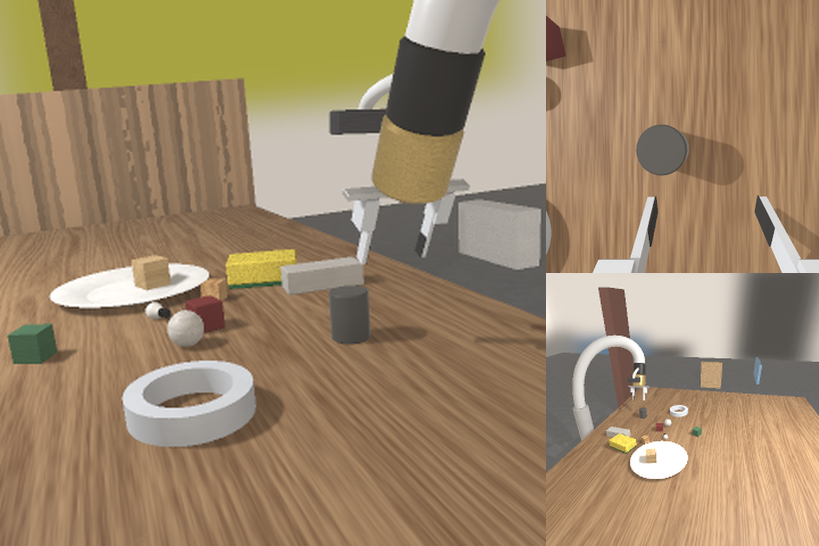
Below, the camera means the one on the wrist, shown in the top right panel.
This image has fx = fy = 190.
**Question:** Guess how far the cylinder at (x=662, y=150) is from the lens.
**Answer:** 0.158m

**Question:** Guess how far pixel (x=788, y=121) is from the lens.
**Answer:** 0.202m

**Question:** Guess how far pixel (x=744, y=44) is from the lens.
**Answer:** 0.209m

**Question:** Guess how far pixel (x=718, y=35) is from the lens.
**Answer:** 0.212m

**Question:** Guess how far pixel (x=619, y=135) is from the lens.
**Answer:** 0.215m

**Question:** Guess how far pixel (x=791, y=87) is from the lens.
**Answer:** 0.204m

